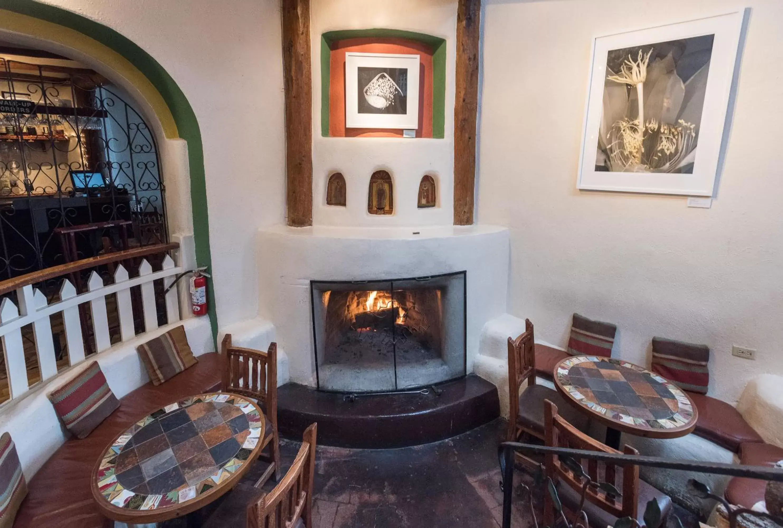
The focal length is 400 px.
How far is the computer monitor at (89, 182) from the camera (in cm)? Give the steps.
Edges: (71, 181), (104, 180)
Actual size ≈ 30.2 cm
Size in pixels = sqrt((104 - 71)^2 + (181 - 180)^2) = 33 px
Depth = focal length * actual size / size in pixels = 400 * 30.2 / 33 = 366.1 cm
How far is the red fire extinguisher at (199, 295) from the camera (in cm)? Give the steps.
Edges: (198, 268), (198, 316)
Actual size ≈ 38.4 cm
Size in pixels = 316 - 268 = 48 px
Depth = focal length * actual size / size in pixels = 400 * 38.4 / 48 = 320.0 cm
